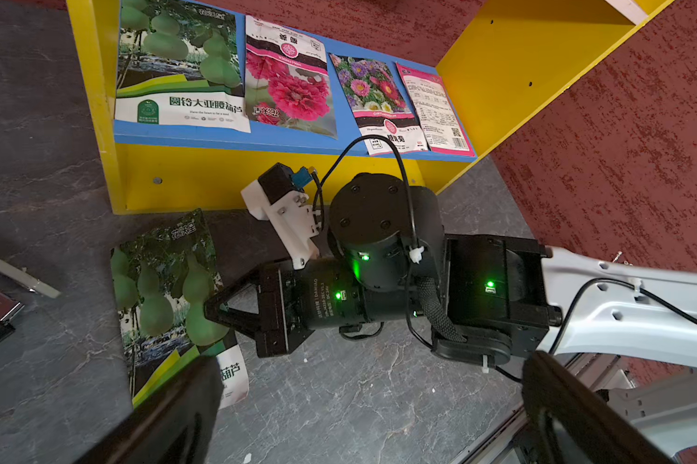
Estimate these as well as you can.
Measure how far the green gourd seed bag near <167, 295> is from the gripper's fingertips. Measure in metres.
0.336 metres.
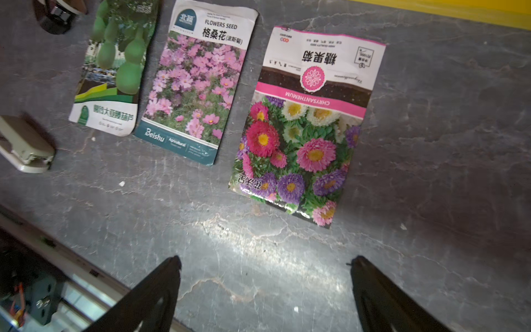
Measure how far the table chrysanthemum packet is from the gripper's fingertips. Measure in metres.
0.133 metres.
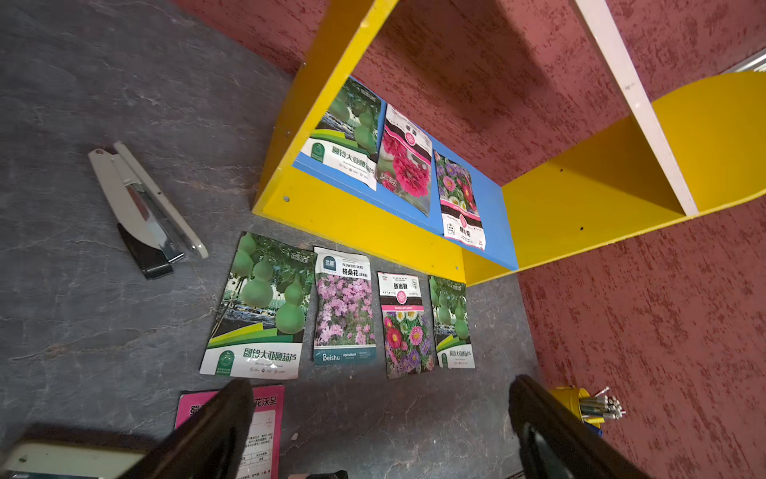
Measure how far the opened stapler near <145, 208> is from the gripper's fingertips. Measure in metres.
0.346 metres.
